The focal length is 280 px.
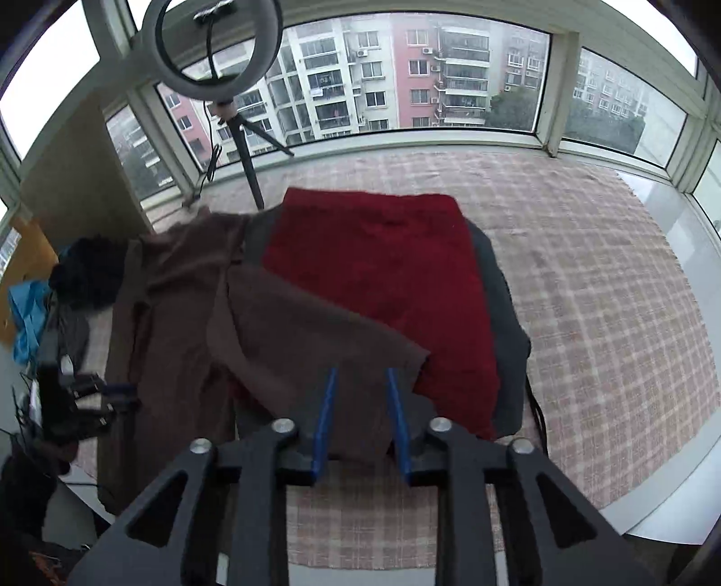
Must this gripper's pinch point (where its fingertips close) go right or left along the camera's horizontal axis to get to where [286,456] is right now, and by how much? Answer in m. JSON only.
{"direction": "left", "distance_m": 0.022}

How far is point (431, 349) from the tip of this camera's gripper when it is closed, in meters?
0.082

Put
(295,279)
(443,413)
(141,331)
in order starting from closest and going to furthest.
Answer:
(443,413), (295,279), (141,331)

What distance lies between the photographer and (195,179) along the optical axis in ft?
1.787

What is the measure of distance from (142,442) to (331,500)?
284mm

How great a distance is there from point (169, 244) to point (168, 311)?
14.4 cm

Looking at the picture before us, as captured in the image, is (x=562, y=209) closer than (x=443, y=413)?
No

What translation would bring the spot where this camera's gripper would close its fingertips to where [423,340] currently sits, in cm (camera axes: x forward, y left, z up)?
(6.9, -4.5, 0.8)

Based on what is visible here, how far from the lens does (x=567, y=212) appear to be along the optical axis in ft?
1.232

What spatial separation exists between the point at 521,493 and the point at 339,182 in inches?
19.93

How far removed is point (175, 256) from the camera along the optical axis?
414 millimetres

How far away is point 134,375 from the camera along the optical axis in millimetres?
319

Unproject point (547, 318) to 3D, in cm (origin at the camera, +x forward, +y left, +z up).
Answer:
(29.1, -23.4, -2.1)

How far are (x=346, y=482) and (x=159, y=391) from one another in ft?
0.939

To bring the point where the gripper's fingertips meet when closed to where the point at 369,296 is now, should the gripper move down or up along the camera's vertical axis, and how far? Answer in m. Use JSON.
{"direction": "up", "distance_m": 0.040}

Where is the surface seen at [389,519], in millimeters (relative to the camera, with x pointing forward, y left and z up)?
(211, -29, -214)

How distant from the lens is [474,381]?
179 millimetres

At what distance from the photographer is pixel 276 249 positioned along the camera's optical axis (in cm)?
26.2

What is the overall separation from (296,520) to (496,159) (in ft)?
2.200

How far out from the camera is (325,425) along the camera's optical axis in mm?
81

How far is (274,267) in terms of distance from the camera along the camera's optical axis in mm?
253

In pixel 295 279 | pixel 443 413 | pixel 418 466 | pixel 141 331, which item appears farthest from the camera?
pixel 141 331

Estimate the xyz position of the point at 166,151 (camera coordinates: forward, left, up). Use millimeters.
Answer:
(447, 437, 339)

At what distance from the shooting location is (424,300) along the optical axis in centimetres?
21.6

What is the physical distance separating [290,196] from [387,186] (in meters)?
0.217

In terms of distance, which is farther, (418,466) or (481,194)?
(481,194)
